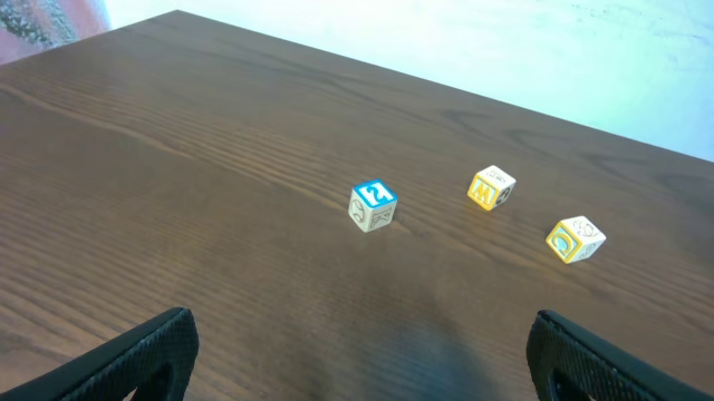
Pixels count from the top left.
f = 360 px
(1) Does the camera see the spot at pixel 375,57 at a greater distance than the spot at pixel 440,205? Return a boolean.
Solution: true
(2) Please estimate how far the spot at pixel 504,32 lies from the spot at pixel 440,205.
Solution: Straight line: 13.7 in.
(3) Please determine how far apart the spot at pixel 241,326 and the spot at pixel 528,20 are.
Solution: It comes to 22.0 in.
